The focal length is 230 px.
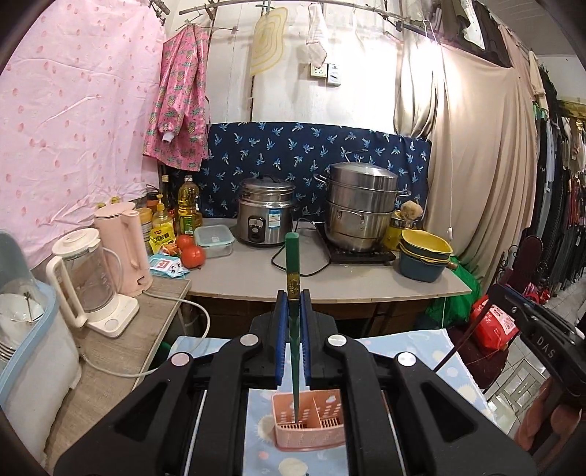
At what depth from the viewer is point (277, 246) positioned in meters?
0.942

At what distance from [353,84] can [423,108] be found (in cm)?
40.1

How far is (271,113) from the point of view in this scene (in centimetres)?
105.0

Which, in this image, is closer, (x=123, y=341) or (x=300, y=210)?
(x=123, y=341)

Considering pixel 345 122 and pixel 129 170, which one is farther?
pixel 345 122

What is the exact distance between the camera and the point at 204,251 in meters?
0.760

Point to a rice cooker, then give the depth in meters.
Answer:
(266, 216), 0.858 meters

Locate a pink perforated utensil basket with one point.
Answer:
[311,436]

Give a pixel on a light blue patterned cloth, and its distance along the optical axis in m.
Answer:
(421, 348), 0.486 m

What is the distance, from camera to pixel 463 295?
2.653 ft

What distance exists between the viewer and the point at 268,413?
0.335 metres

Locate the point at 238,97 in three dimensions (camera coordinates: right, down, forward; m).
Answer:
(-0.289, -0.738, 1.004)

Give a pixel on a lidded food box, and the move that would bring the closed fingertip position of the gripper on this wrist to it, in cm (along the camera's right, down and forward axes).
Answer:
(214,240), offset (-29.0, -2.4, 66.9)

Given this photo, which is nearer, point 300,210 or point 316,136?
point 316,136

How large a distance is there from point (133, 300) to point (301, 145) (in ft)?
3.085

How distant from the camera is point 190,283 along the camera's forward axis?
0.619 metres

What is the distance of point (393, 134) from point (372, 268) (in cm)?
70.9

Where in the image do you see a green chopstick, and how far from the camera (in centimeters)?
(293, 264), 11.5 centimeters

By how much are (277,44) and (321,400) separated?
122.6cm

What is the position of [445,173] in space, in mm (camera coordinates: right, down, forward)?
(741, -310, 884)

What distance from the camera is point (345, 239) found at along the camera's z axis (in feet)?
2.768

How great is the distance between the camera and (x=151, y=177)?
866mm

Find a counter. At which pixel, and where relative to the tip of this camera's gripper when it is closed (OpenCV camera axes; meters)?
[348, 282], offset (0.187, 0.118, 0.608)
